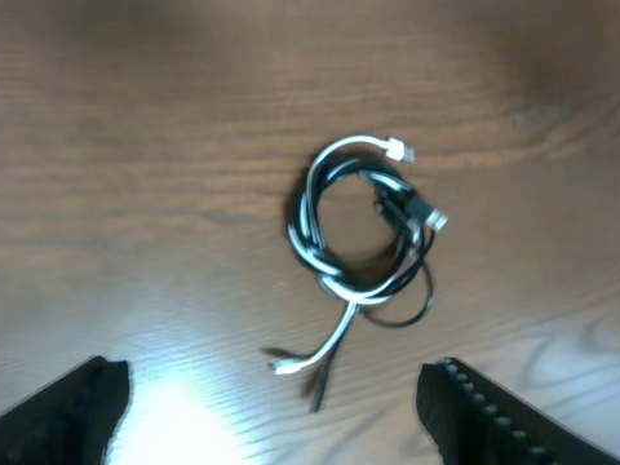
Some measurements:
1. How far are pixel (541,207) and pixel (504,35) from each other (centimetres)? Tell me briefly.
Best guess: 17.0 cm.
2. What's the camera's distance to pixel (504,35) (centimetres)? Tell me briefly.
Somewhere near 41.2 cm.
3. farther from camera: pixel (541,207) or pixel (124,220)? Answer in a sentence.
My answer is pixel (541,207).
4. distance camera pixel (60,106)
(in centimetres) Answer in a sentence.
It's 25.5 cm away.
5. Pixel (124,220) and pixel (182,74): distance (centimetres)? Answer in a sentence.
It's about 11.0 cm.
